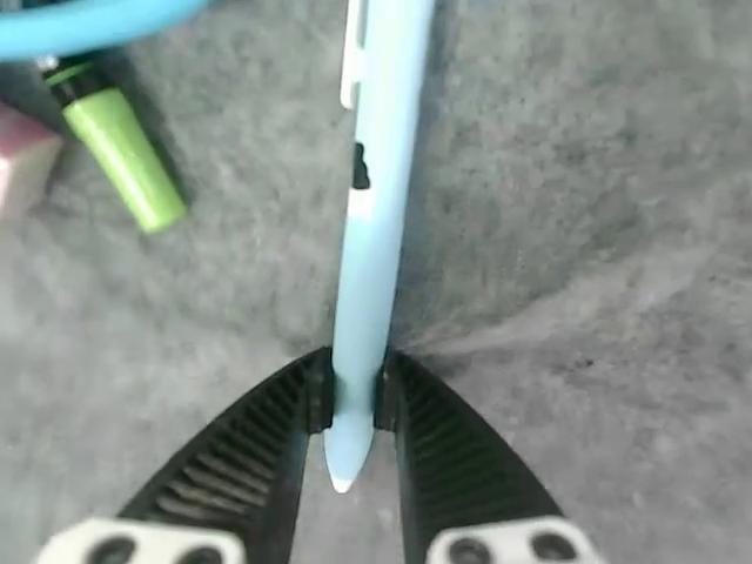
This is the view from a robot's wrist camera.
The true width of the highlighter near [123, 159] is 1 cm.
